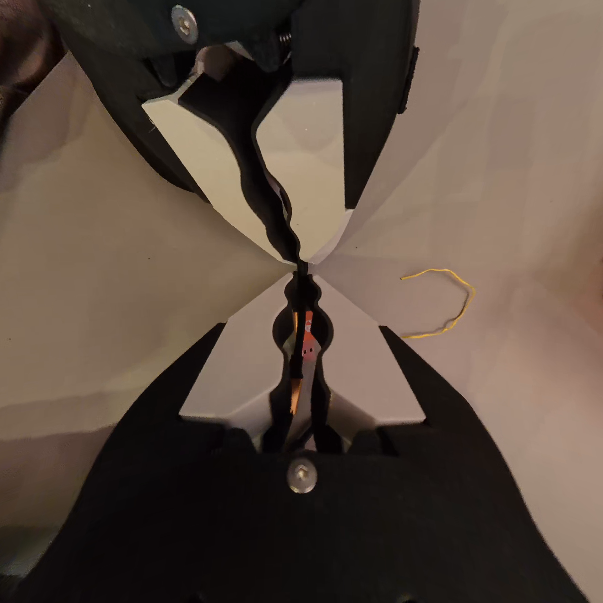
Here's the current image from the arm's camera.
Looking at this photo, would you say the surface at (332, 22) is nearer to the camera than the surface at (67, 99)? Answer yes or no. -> yes
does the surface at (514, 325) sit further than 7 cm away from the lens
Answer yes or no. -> yes
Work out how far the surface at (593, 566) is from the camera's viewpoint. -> 15.3 cm
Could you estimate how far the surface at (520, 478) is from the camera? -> 15.3 cm
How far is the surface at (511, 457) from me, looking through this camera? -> 15.4 cm
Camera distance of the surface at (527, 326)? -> 15.5 cm
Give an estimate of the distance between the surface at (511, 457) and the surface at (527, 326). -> 8.0 cm
